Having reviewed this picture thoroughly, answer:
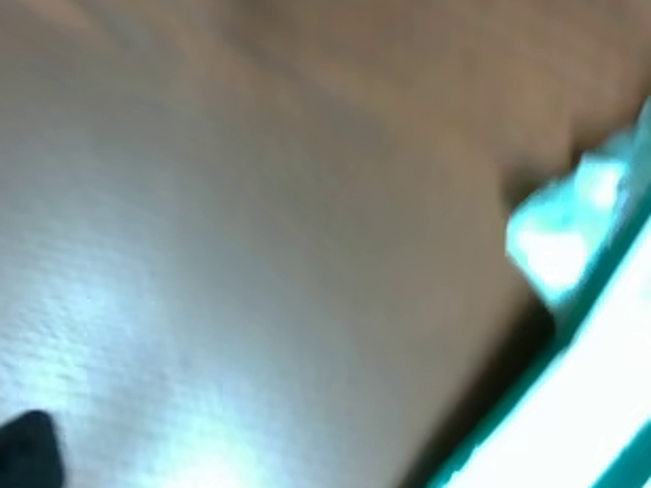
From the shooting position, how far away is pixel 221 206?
263mm

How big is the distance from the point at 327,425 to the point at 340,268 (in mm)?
68

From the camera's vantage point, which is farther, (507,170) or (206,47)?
(507,170)

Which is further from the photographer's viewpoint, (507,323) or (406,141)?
(507,323)

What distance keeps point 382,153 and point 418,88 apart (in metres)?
0.03

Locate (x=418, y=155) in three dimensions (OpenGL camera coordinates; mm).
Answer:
(37, 35, -269)

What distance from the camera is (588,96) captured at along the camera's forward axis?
0.27m

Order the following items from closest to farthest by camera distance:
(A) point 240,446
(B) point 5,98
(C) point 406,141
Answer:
1. (B) point 5,98
2. (C) point 406,141
3. (A) point 240,446

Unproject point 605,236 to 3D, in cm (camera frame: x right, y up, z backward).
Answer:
(10.8, 0.3, -25.9)

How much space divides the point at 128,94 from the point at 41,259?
0.226ft

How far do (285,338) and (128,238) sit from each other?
72 mm

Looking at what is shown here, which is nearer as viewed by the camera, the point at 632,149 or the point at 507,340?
the point at 632,149

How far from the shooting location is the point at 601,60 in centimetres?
27.1

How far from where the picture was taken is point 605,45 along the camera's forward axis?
0.883 feet

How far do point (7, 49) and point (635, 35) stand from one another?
0.24 meters

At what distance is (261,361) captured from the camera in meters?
0.28

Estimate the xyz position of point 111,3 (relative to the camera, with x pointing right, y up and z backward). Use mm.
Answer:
(-75, 84, -240)

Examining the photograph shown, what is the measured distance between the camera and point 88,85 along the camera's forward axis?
245 mm

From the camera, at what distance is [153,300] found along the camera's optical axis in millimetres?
268

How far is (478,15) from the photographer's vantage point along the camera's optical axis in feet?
0.85

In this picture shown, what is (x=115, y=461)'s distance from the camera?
0.923 ft

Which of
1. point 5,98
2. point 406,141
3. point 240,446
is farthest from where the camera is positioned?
point 240,446
